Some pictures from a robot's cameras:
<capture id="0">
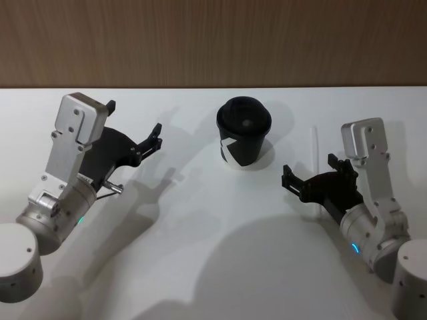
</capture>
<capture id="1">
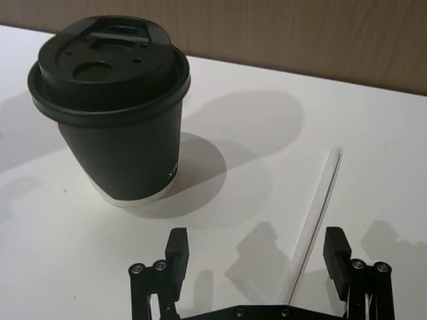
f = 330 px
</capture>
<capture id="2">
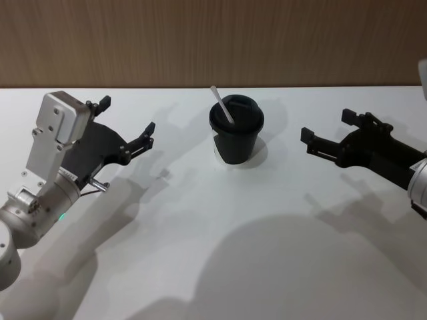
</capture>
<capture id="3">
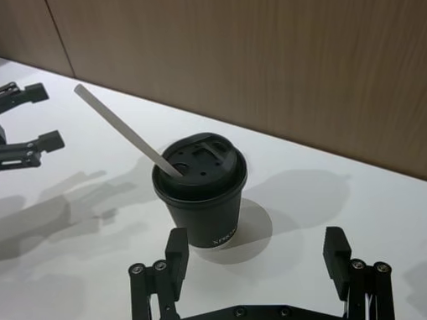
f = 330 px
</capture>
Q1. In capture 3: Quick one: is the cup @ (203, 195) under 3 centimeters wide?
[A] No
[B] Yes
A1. [A]

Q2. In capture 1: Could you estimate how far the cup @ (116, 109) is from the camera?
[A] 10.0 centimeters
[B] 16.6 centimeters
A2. [B]

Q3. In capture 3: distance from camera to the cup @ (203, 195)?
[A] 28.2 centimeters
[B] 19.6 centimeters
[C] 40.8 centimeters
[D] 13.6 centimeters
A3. [A]

